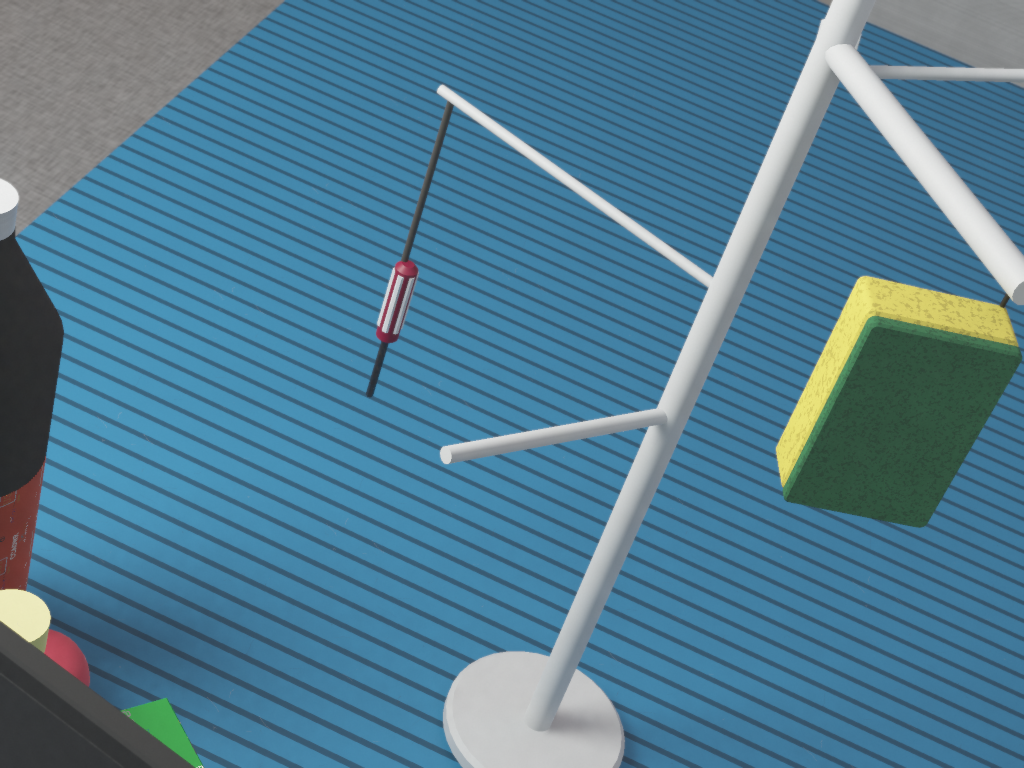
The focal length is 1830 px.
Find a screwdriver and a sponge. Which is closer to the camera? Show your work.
Screwdriver: at (393, 313), depth ≈ 100.7 cm
Sponge: at (896, 402), depth ≈ 67.6 cm
Compare the depths: 67.6 < 100.7
Closer to the camera: sponge
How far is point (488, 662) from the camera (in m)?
1.105
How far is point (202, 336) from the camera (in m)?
1.279
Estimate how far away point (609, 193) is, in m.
1.560
